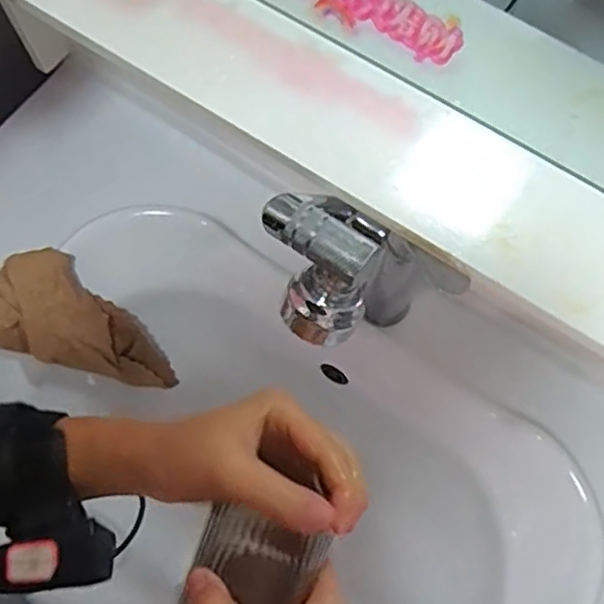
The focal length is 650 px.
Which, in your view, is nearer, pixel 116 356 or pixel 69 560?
pixel 69 560

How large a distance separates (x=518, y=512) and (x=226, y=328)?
317 mm

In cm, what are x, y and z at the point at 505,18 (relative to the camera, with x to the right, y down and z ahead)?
(14.5, -20.3, 46.9)

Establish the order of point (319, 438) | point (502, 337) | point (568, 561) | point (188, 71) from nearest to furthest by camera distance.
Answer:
point (319, 438) < point (188, 71) < point (568, 561) < point (502, 337)

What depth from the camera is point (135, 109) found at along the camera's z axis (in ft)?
2.321

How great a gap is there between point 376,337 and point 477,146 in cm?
24.7

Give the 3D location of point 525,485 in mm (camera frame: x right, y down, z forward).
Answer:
(193, 159, 571)

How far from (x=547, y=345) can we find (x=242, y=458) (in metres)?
0.373

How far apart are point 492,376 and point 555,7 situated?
44.8cm

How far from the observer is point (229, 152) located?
0.749 metres

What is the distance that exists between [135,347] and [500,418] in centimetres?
36.0

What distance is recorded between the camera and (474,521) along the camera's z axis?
1.938 feet

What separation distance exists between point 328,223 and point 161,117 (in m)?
0.430

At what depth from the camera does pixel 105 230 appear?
603 mm

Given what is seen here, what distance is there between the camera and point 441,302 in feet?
2.036

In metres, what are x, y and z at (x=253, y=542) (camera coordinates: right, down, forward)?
(-0.029, 0.143, 0.390)

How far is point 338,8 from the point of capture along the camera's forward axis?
1.438 ft

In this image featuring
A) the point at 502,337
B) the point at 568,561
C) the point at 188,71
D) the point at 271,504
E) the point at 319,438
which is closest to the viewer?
the point at 271,504

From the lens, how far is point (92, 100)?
2.270 feet

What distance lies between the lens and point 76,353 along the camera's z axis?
0.600 meters

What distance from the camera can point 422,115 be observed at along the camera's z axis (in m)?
0.446

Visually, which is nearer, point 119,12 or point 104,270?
point 119,12

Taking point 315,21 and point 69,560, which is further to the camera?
point 315,21
